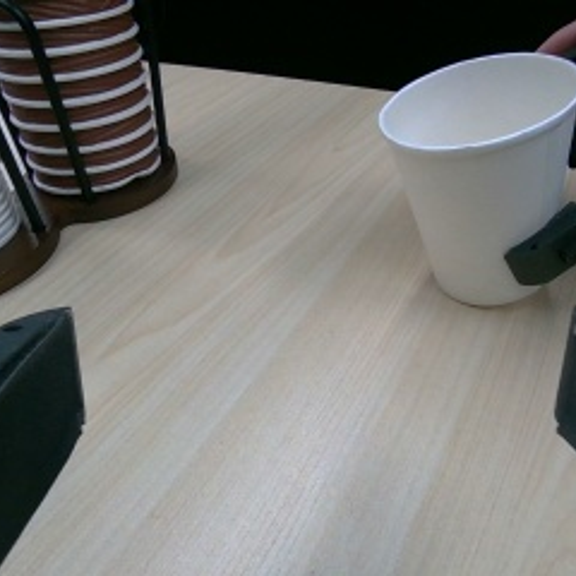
> Planning a pinch grasp on the cup: how wide is it? Use m. Digits only.
0.069
> distance from camera to the cup? Use m. Digits only.
0.196
> how long the cup is? Use m. Digits only.
0.108
